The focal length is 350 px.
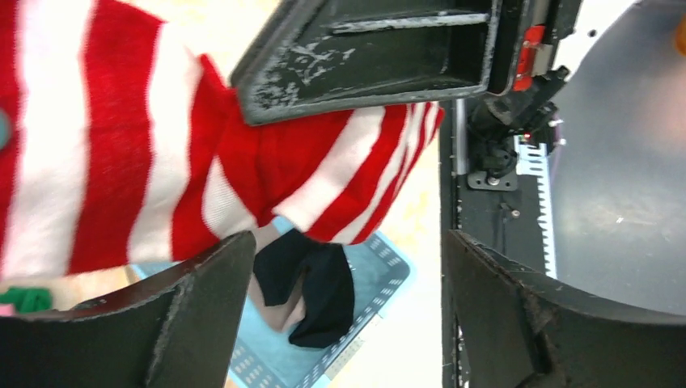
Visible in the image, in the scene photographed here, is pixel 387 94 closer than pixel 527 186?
Yes

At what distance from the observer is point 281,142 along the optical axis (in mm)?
112

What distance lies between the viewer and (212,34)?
0.55 m

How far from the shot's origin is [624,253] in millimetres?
464

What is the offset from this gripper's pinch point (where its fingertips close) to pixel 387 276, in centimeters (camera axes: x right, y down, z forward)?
(4.9, 8.4, 29.3)

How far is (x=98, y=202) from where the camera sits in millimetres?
87

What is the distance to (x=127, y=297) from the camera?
0.08m

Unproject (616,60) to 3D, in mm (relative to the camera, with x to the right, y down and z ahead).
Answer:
(421, -211, 543)

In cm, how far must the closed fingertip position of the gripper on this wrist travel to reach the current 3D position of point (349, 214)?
2.2

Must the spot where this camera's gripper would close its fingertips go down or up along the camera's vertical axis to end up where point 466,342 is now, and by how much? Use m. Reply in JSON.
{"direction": "down", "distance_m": 0.033}

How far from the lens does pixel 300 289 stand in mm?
418

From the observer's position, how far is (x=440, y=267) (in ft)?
1.51

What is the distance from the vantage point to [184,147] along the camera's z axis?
9.7cm

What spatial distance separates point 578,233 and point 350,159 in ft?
1.55

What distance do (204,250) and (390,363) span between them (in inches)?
14.78

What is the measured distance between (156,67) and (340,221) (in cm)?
7.6

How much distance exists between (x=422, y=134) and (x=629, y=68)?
0.59 m

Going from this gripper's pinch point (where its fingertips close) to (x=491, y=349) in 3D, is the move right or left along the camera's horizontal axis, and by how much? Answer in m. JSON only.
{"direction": "right", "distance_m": 0.042}

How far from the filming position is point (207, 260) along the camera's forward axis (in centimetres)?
10.5

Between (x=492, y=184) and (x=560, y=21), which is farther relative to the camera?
(x=492, y=184)

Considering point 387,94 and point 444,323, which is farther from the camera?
point 444,323

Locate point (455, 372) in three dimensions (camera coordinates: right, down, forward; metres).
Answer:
(0.130, 0.218, 0.425)

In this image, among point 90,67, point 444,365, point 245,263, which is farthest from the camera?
point 444,365

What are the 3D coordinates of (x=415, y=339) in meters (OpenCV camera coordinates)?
(0.083, 0.182, 0.434)

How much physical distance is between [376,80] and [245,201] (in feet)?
0.19

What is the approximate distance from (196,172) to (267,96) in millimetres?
31

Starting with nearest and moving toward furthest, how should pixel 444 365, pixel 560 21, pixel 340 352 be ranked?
1. pixel 560 21
2. pixel 340 352
3. pixel 444 365
